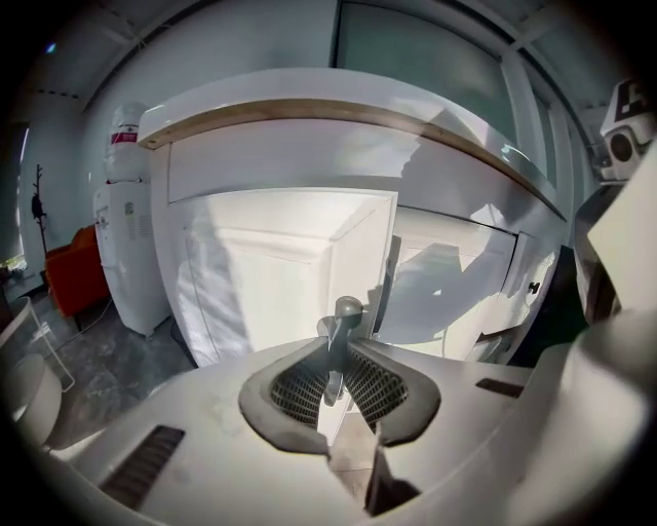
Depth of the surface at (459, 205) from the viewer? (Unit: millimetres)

Roughly 164 millimetres.

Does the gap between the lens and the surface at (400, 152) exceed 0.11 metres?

Yes.

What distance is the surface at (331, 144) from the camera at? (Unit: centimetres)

Roughly 14.0 centimetres.

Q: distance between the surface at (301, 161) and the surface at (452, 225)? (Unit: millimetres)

Roughly 204 millimetres.

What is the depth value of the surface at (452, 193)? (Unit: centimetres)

Roughly 15.9 centimetres.

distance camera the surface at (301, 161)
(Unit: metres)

Roughly 0.147 metres.

